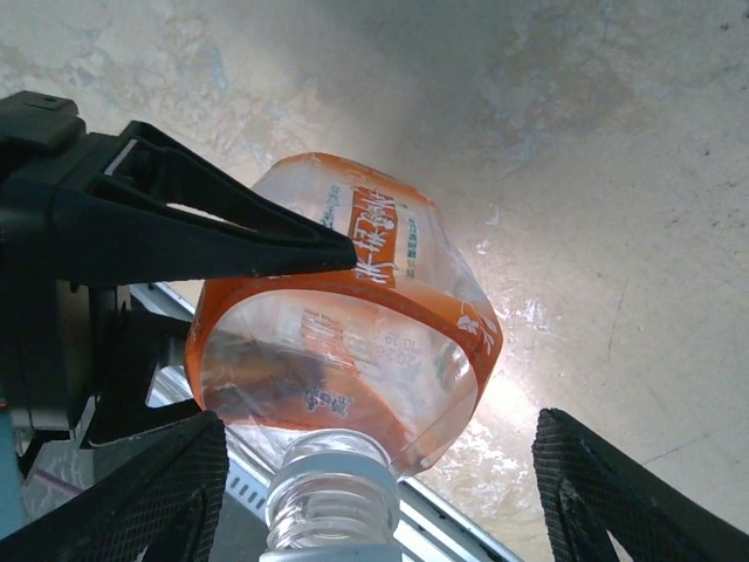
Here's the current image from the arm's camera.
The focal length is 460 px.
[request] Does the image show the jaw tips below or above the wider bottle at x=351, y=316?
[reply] below
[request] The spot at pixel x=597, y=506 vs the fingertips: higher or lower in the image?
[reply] lower
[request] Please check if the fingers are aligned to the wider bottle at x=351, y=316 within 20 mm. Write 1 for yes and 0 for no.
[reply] 1
